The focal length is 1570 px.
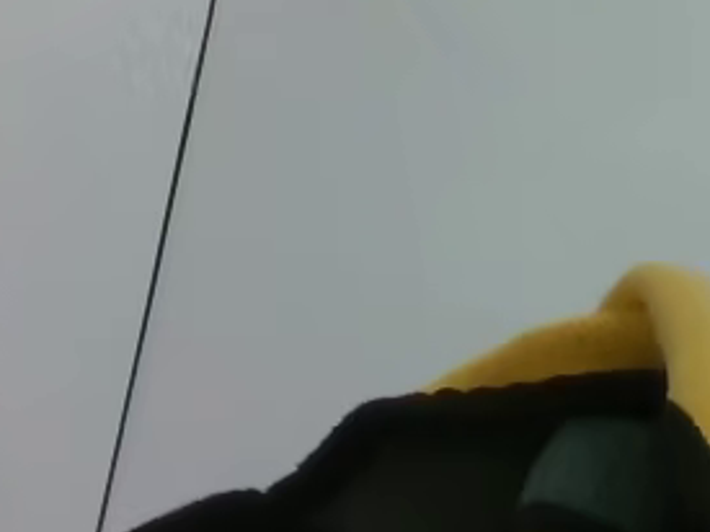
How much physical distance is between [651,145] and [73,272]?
1.293 ft

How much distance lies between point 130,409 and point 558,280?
28.3cm

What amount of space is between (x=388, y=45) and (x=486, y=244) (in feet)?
0.54

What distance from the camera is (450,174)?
3.459 ft

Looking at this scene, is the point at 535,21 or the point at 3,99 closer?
the point at 3,99

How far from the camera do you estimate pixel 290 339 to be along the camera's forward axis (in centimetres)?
101.0

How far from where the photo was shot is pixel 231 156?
106.0 cm

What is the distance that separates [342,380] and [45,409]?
18.7cm

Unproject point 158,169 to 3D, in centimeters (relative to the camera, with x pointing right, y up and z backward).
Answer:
(-12.5, 6.3, -103.0)

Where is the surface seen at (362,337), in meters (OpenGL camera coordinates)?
(0.005, -0.046, -1.010)

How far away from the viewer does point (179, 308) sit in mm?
1017

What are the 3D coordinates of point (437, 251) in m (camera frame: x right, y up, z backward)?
(0.054, 0.009, -1.033)

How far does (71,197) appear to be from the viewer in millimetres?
930

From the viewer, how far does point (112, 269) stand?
976 millimetres

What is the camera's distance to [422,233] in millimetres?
1038

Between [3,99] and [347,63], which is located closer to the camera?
[3,99]

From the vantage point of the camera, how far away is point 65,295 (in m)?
0.93

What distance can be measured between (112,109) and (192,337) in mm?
152

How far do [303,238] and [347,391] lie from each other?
0.359 ft

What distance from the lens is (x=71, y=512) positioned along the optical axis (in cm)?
93.8
